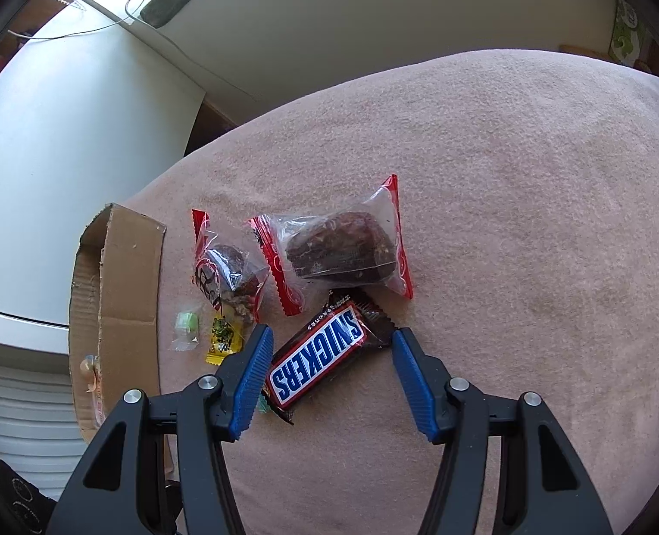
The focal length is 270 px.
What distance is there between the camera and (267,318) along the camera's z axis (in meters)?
0.155

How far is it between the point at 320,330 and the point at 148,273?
18.2cm

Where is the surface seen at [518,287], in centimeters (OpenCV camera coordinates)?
(8.8, 0.9, 10.2)

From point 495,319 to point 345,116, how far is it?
155 mm

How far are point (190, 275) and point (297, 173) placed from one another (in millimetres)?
117

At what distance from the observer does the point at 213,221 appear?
0.193 metres

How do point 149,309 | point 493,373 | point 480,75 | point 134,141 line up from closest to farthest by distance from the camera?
point 493,373
point 480,75
point 149,309
point 134,141

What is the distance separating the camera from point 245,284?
0.424 ft

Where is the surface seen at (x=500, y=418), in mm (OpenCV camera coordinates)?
(54, 48, 61)

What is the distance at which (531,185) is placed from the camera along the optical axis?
104 millimetres

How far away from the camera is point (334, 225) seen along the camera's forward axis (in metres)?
0.110

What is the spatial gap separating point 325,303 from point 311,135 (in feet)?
0.387

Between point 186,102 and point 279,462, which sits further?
point 186,102

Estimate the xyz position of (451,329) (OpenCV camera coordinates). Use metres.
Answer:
(0.057, 0.029, 0.113)

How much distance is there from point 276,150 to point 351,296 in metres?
0.125

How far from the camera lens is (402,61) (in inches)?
18.21

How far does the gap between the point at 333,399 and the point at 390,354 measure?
0.039 m

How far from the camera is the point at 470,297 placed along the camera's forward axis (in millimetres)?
111

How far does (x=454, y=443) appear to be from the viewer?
0.052 m

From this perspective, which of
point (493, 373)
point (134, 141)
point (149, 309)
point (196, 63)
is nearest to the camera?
point (493, 373)

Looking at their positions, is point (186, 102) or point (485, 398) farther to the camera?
point (186, 102)

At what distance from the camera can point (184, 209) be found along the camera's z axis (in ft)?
0.707

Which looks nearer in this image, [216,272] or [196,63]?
[216,272]
